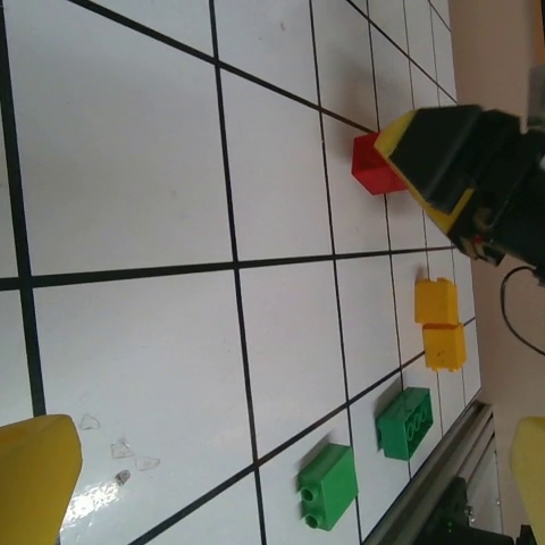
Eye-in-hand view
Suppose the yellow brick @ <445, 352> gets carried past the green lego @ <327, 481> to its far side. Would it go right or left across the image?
Left
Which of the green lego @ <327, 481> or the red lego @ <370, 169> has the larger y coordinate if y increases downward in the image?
The green lego
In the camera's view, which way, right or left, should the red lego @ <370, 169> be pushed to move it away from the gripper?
Right
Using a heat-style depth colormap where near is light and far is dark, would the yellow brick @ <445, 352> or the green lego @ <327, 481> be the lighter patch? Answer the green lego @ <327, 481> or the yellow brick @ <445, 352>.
The green lego
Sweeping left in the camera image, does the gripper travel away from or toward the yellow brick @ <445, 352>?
Away from
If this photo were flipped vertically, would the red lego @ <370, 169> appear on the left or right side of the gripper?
Right
